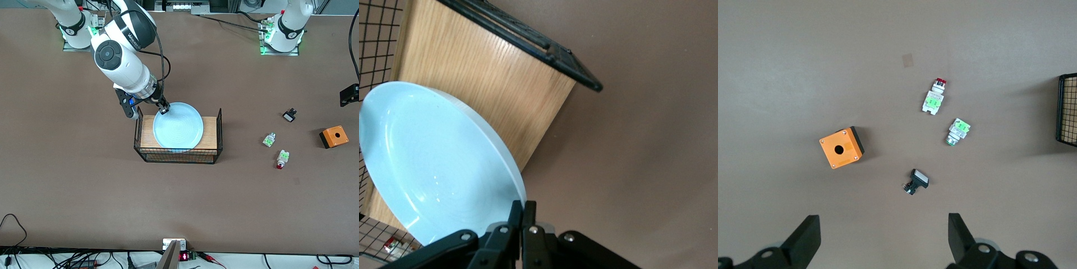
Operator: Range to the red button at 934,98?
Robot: Maybe 502 millimeters.
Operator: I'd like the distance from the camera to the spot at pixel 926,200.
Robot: The spot at pixel 926,200 sits about 584 millimeters away.
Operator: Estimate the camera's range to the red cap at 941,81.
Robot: Roughly 498 millimeters.
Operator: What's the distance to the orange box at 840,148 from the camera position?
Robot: It's about 517 millimeters away.
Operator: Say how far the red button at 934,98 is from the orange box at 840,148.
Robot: Straight line: 249 millimeters.
